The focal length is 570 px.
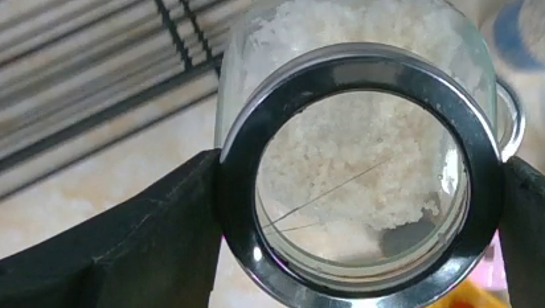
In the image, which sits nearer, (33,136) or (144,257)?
(144,257)

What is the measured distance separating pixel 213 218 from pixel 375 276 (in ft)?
0.138

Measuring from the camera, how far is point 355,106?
137mm

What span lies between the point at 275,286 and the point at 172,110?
334 mm

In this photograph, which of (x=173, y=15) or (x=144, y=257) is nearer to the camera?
(x=144, y=257)

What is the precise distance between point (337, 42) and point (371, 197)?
40 mm

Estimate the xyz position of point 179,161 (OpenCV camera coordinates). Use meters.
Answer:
(-0.071, 0.005, 0.465)

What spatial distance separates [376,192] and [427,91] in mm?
30

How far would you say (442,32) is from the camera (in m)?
0.136

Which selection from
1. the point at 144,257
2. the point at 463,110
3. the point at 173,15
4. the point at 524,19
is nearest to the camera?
the point at 144,257

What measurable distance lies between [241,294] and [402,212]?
0.341 m

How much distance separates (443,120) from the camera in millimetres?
131

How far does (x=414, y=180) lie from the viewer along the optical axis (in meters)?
0.142

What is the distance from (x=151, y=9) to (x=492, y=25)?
0.871ft

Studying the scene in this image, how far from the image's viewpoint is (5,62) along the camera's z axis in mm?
465

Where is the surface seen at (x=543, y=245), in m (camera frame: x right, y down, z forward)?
(0.052, 0.018, 0.105)

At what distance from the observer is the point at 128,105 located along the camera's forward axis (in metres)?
0.455

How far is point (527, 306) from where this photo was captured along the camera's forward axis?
0.116 m

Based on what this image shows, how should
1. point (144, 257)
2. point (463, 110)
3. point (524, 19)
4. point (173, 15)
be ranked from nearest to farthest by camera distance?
point (144, 257), point (463, 110), point (524, 19), point (173, 15)

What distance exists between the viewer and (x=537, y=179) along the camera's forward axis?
117 mm

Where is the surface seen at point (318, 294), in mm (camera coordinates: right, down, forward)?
(11, 34, 141)

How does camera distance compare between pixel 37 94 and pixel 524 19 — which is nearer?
pixel 524 19

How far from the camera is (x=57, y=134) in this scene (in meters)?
0.460
